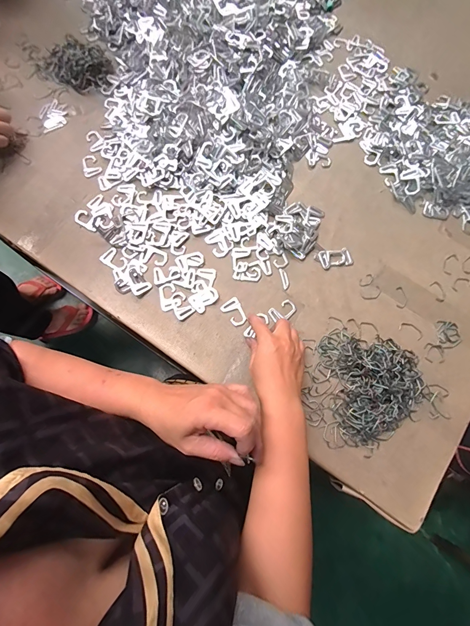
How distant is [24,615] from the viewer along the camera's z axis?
0.185m

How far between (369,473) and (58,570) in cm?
37.7

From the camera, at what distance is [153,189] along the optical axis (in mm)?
562

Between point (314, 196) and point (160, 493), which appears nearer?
point (160, 493)

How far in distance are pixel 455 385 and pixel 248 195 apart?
430mm

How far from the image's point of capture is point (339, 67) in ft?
2.199

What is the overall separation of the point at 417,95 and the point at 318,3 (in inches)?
11.97

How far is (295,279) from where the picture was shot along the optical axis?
52.4cm

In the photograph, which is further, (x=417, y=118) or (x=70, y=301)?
(x=70, y=301)

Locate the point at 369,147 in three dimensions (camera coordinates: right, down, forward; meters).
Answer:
(0.248, -0.305, 0.607)

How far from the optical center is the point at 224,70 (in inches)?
23.08

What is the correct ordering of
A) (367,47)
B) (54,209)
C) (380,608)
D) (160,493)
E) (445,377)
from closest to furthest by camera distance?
(160,493) → (445,377) → (54,209) → (367,47) → (380,608)

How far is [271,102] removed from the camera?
60.1cm

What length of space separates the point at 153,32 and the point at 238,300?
56.4 cm

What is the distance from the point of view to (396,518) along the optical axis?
0.433 m

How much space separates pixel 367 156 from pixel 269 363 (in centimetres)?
44.6

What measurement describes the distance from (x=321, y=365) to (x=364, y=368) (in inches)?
2.33

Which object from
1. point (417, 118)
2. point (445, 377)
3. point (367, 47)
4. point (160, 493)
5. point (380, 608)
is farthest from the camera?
point (380, 608)

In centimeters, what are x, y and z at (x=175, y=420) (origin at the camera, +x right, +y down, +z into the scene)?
(-5.8, 10.4, 31.9)

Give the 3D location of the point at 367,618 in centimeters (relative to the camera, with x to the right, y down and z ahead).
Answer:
(44.9, 104.0, 112.0)

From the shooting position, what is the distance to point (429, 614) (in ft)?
3.634

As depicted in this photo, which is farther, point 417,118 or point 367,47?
point 367,47

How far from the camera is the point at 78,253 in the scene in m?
0.530
